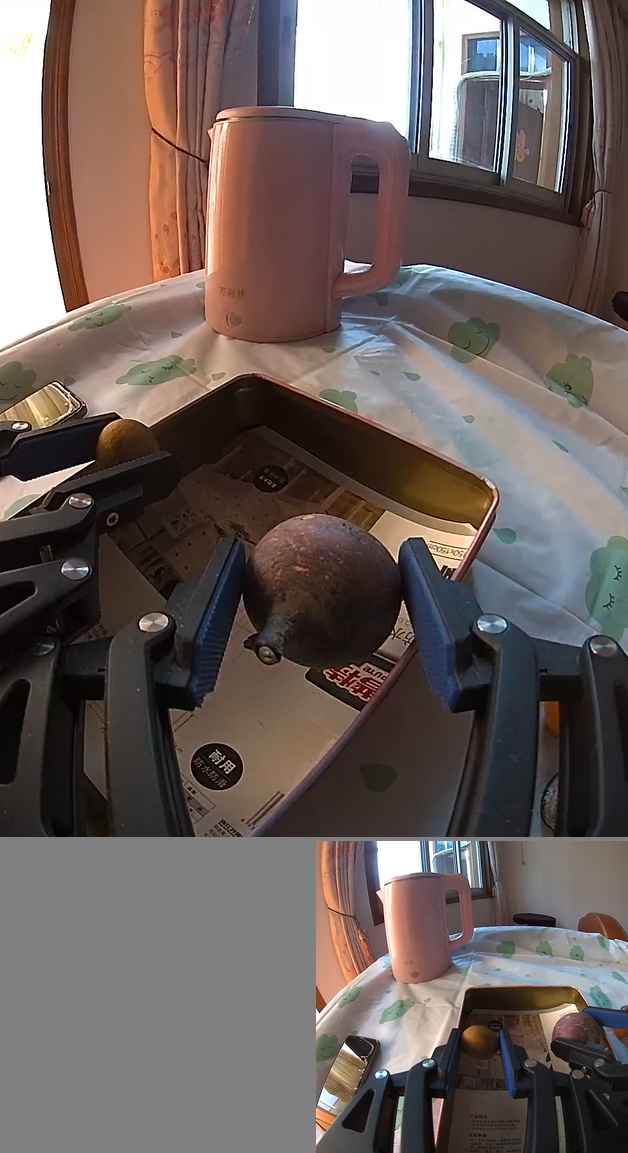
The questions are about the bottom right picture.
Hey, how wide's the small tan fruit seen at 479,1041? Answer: Approximately 2.8 cm.
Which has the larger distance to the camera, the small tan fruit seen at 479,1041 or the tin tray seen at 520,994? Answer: The tin tray is further.
